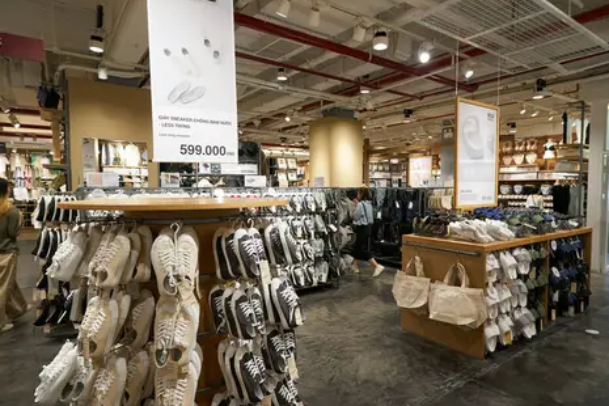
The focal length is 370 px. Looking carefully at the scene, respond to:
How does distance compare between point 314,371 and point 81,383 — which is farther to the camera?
point 314,371

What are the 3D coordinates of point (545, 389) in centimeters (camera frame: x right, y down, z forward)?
(186, 143, 278)

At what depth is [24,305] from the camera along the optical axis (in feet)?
14.7

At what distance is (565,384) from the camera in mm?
2844

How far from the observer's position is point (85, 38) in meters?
5.91

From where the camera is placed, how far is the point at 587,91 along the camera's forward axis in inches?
265

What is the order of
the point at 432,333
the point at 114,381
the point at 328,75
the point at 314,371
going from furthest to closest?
the point at 328,75
the point at 432,333
the point at 314,371
the point at 114,381

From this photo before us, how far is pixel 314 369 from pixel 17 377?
8.12 ft

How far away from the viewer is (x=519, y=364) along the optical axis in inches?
125

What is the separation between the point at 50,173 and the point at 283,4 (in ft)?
48.1

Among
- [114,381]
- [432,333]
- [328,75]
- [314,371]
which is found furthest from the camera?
[328,75]

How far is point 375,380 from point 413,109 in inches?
307

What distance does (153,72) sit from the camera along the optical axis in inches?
74.2

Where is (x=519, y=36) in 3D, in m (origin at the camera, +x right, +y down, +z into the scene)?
(2.54, -1.97, 4.29)

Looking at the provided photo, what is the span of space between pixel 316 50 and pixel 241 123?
6053 millimetres

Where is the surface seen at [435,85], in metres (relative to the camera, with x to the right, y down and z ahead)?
(2.85, -2.54, 7.94)

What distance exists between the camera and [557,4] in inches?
183

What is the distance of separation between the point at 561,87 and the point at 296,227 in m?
6.86

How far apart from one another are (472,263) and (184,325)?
2.62 metres

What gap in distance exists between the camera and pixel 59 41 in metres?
5.92

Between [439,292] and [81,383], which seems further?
[439,292]

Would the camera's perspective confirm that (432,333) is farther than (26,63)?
No

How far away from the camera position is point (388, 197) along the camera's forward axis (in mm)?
7437
